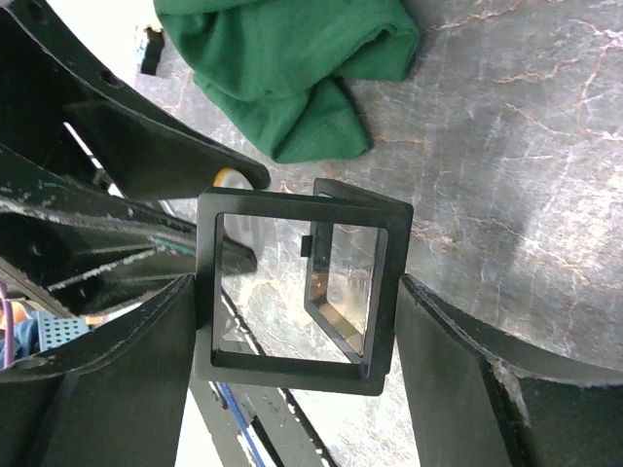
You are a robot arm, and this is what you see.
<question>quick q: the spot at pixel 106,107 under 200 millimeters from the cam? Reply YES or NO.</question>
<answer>YES</answer>
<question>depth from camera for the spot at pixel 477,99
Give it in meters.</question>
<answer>Close to 0.164 meters.</answer>
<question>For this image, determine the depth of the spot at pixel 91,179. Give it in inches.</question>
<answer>Roughly 7.9 inches from the viewpoint.</answer>
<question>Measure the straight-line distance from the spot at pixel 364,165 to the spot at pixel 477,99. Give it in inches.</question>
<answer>approx 2.6 inches</answer>
